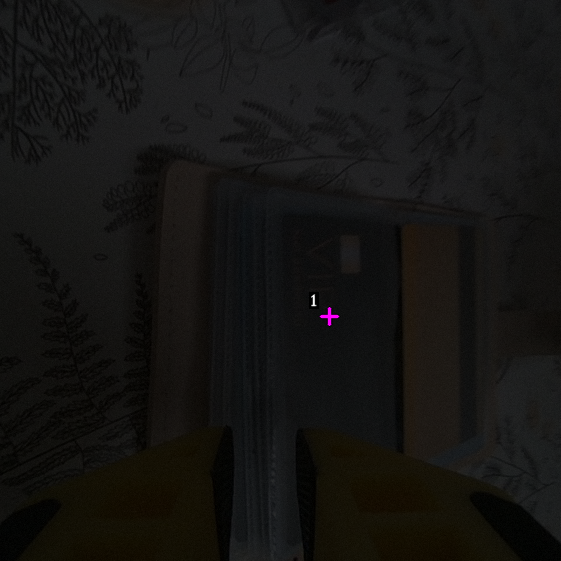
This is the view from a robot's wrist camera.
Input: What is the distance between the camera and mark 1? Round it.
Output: Looks like 13 cm.
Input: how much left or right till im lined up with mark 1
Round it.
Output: 2 cm to the right.
